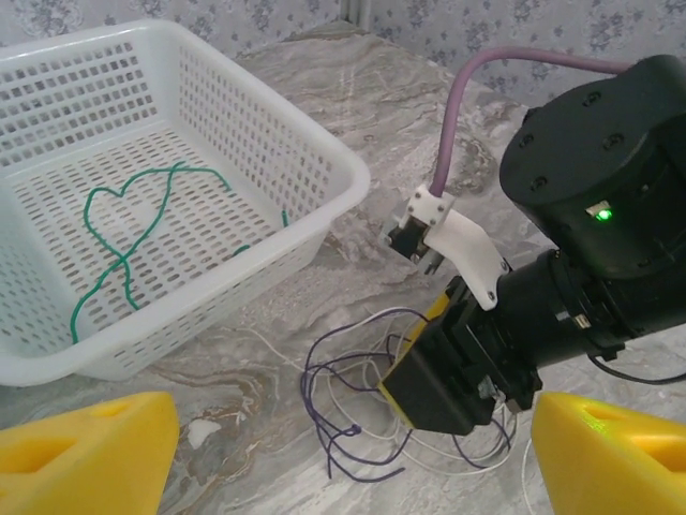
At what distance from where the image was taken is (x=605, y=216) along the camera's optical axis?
0.148 meters

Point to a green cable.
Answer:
(124, 254)

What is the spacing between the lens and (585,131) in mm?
152

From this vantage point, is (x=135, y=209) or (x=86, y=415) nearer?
(x=86, y=415)

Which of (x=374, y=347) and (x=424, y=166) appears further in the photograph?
(x=424, y=166)

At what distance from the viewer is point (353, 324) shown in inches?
13.83

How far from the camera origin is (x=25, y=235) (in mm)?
369

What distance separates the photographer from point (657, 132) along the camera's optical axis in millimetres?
133

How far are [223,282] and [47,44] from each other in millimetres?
343

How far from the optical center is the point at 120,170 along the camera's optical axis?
1.436 feet

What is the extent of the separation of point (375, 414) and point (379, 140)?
1.095 ft

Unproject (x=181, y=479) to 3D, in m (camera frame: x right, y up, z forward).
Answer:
(-0.108, -0.143, 0.269)

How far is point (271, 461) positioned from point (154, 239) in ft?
0.730

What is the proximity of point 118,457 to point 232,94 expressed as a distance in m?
0.385

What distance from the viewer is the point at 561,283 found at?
20.5cm

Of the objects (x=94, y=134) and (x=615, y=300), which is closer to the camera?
(x=615, y=300)

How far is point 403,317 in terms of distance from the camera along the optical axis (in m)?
0.360

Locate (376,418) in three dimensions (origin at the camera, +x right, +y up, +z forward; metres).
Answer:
(0.021, -0.116, 0.303)

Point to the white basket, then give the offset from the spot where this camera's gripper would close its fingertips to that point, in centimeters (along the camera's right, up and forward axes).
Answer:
(322, 161), offset (-2.3, 11.4, 25.0)
